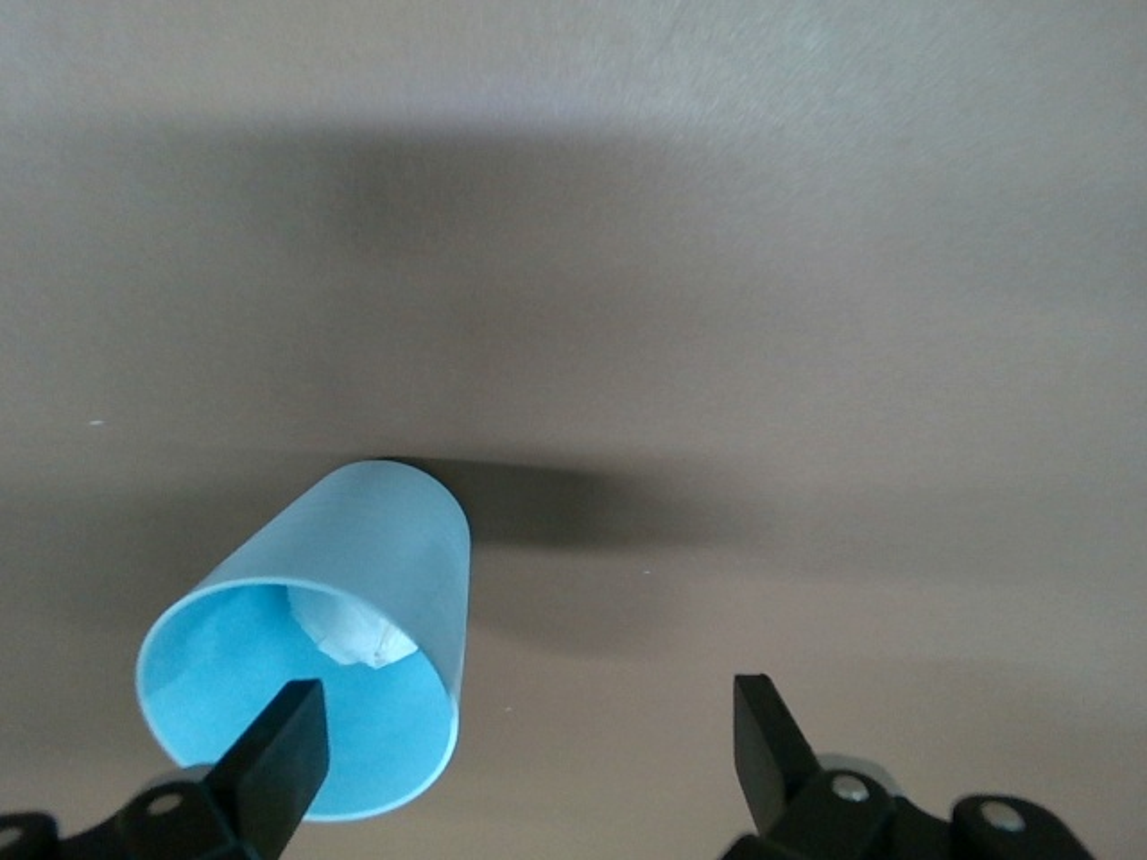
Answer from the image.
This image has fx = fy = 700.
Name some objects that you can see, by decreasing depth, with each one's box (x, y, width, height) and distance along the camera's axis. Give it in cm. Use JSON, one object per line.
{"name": "white paper piece", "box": [287, 588, 131, 80], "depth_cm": 22.8}
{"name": "light blue cup", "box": [136, 460, 334, 361], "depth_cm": 17.9}

